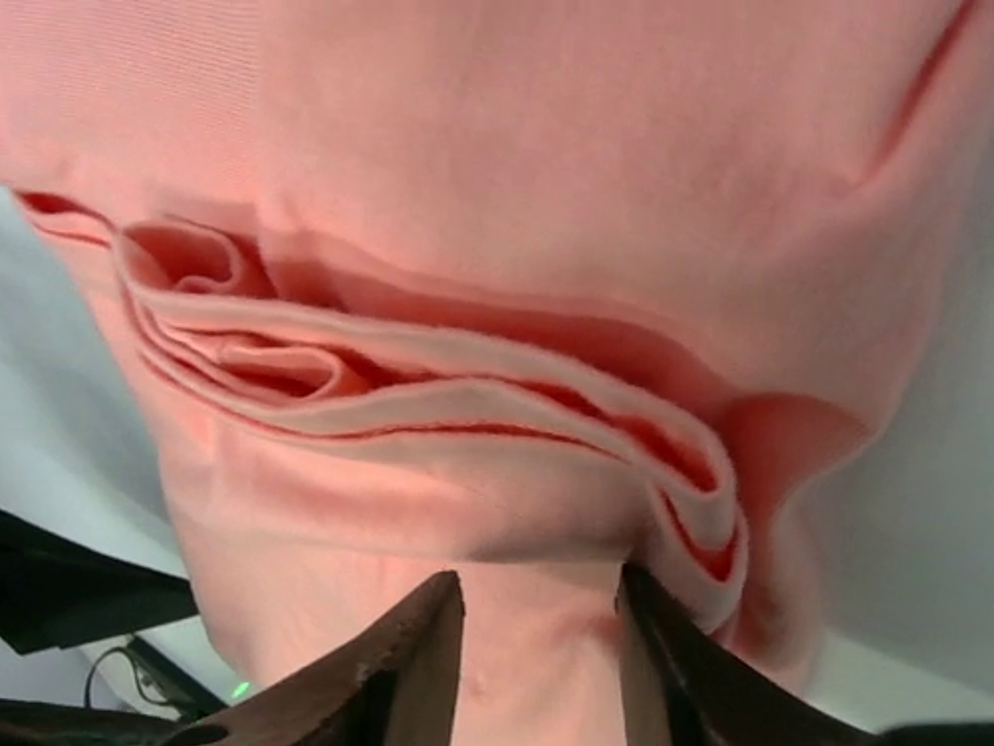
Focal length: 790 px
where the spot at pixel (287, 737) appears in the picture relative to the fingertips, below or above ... below
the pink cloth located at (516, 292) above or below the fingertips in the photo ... above
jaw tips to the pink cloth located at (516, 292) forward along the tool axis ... 0.5 inches
